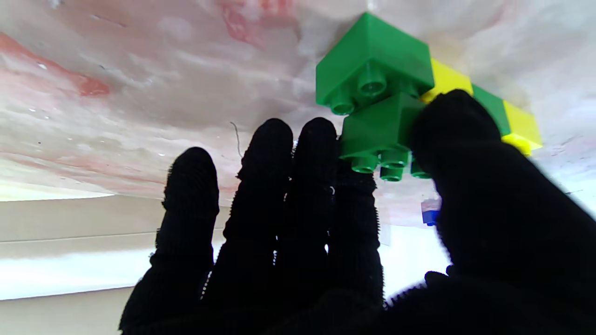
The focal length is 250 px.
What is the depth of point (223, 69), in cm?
11.6
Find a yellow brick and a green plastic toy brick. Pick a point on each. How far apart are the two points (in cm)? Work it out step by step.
Yellow brick: pixel (450, 79), depth: about 10.5 cm
Green plastic toy brick: pixel (375, 65), depth: about 8.3 cm
Difference in the image plane: about 3.9 cm
Depth difference = 10.5 - 8.3 = 2.2 cm
Distance = sqrt(difference in the image plane^2 + depth difference^2) = sqrt(3.9^2 + 2.2^2) = 4.5 cm
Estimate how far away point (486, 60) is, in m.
0.103
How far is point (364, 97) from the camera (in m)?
0.095
